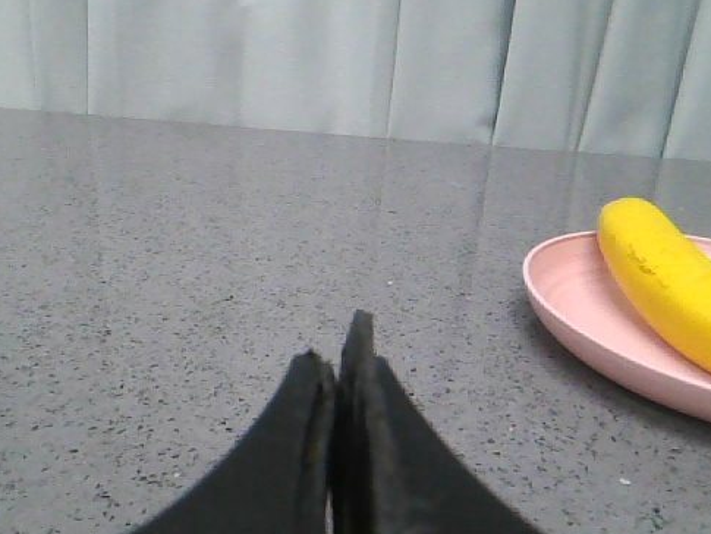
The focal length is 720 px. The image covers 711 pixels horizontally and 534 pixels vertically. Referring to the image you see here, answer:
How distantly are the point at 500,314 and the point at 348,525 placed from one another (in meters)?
0.30

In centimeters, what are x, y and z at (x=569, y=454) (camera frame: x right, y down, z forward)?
(8.1, 7.1, 27.7)

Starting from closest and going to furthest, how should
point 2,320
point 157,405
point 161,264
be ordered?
point 157,405, point 2,320, point 161,264

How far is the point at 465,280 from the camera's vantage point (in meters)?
0.42

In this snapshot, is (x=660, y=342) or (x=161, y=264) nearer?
(x=660, y=342)

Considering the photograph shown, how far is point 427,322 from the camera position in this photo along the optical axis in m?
0.37

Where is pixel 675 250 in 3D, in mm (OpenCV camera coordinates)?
(158, -9, 360)

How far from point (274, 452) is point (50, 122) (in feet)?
2.31

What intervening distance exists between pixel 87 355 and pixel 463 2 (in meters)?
0.55

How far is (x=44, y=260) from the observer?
1.313 feet

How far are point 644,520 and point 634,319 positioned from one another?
0.516 feet

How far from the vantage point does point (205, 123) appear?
758 mm

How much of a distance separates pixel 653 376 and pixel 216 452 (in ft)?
0.56

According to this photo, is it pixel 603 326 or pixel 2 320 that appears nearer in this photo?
pixel 2 320

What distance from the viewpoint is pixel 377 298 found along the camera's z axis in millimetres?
390

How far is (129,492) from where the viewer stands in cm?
23.8

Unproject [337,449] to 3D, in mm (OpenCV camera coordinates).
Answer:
(-3, 29, 116)

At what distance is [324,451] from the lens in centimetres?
10.3

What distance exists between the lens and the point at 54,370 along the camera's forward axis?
30.1cm

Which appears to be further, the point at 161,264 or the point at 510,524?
the point at 161,264

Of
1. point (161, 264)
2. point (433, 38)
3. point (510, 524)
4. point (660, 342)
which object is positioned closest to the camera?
point (510, 524)

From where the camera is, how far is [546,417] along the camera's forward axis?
0.976ft

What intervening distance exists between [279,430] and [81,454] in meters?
0.19
